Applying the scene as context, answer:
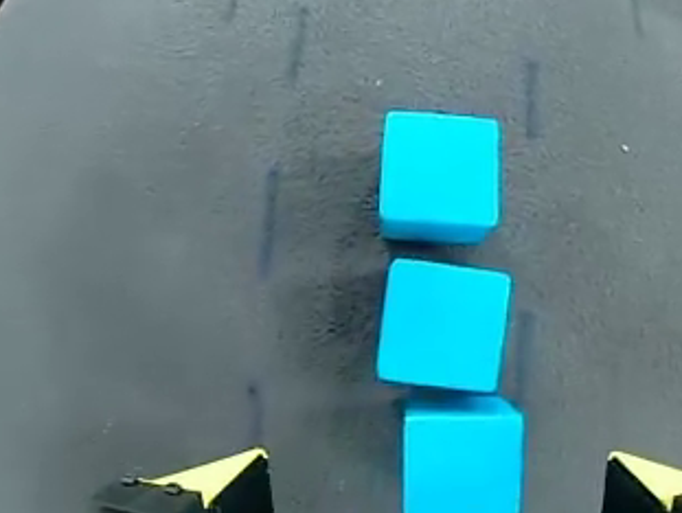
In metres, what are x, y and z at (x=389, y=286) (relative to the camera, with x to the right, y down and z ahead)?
(0.012, 0.007, 0.112)

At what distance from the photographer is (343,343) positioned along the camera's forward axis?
0.141m

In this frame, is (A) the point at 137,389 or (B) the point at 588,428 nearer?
(B) the point at 588,428

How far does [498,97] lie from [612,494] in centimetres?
12.7

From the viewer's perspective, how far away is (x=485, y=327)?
107 millimetres

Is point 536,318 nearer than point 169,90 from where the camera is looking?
Yes

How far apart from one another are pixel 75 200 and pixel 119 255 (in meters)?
0.035

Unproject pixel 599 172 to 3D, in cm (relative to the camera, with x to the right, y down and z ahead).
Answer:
(8.5, -3.0, 13.6)

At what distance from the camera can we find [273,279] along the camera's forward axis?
147mm

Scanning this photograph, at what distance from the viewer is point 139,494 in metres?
0.073

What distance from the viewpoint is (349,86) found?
152mm

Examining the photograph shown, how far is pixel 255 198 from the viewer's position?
0.152 meters

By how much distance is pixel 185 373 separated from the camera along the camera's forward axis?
0.148 m

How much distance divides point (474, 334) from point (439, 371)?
0.041 ft

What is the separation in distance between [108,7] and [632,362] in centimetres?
26.6

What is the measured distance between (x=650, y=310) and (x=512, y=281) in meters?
0.050

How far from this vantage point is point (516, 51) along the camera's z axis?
146 millimetres

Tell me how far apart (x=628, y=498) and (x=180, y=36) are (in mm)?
212

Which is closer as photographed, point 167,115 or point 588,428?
point 588,428

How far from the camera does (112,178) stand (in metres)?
0.162

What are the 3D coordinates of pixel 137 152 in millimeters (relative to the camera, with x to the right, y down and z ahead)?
(-79, -40, 162)
